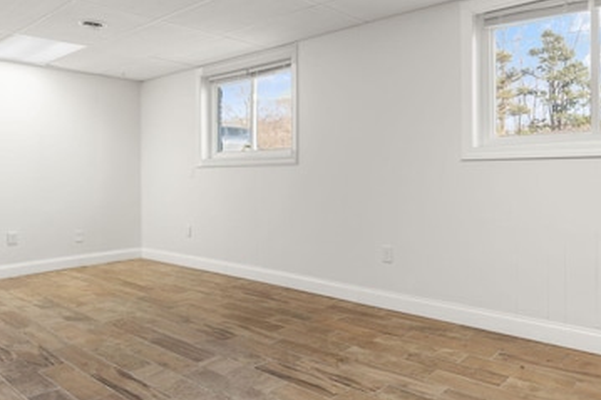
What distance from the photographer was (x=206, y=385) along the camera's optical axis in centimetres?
248

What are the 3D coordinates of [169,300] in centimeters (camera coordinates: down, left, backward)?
(85, 109, -420)

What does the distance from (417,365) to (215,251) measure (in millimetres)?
3203

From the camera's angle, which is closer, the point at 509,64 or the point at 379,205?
the point at 509,64

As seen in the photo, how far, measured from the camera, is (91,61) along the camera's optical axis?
531cm

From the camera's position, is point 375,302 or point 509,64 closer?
point 509,64

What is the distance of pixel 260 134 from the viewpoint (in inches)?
201

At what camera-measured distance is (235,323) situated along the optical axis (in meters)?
3.50

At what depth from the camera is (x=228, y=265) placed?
5190 mm

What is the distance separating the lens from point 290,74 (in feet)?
15.3

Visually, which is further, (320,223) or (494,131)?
(320,223)

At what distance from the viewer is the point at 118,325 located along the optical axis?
3.52m

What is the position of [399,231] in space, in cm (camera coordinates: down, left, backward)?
(25, -80, -372)

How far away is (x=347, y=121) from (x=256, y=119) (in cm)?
139

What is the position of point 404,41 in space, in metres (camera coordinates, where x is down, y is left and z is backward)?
(-1.26, -0.83, -3.61)

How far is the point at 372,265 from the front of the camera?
12.8 ft

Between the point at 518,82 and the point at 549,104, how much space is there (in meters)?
0.28

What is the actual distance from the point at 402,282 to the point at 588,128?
1.74m

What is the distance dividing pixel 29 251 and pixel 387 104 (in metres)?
4.27

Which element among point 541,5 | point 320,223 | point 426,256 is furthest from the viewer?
point 320,223

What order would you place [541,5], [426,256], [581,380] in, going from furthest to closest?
[426,256], [541,5], [581,380]

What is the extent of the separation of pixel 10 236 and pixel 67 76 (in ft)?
6.25

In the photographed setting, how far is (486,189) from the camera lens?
3.19m
